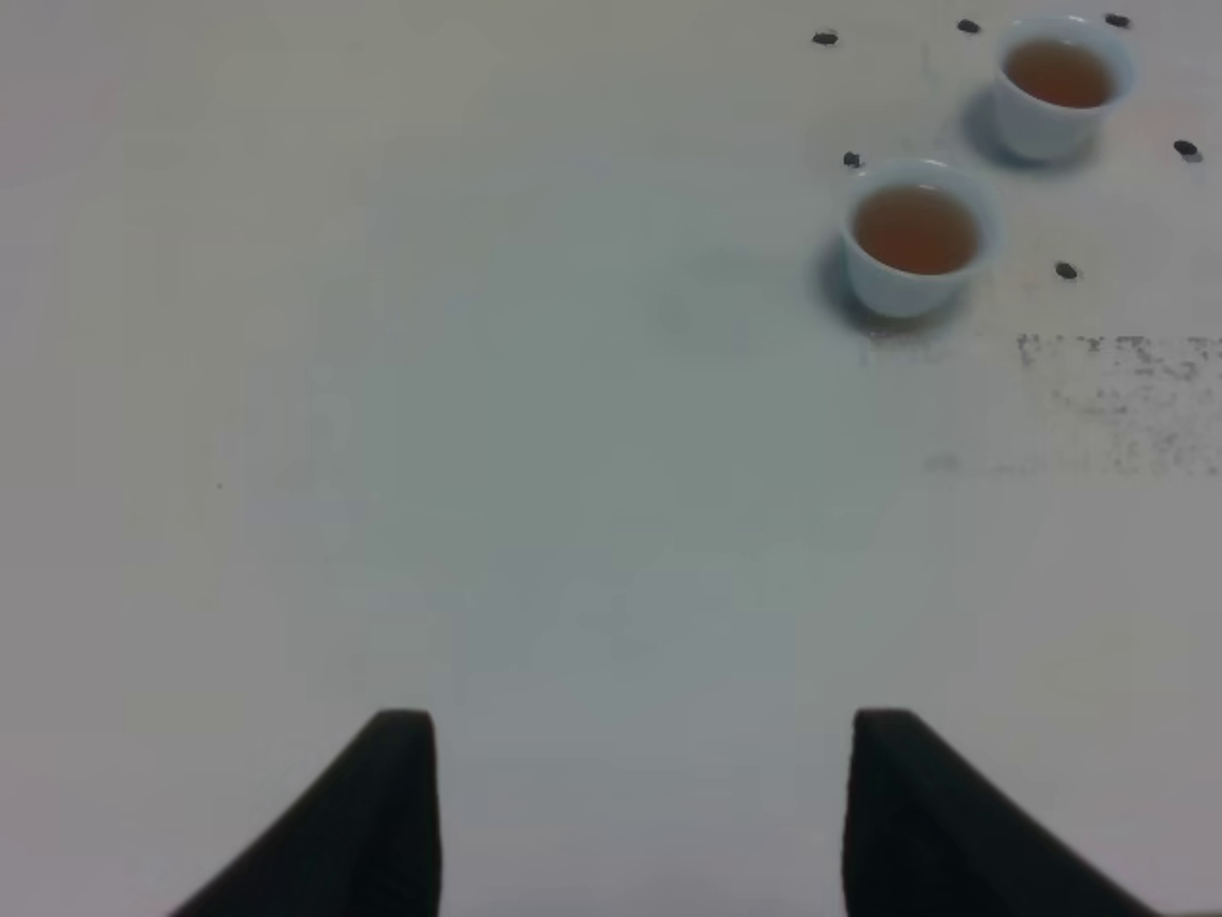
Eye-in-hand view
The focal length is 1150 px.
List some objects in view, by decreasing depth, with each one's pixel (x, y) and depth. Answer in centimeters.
1. white cup: [1032, 128]; 42.0 cm
2. white cup: [890, 293]; 37.5 cm

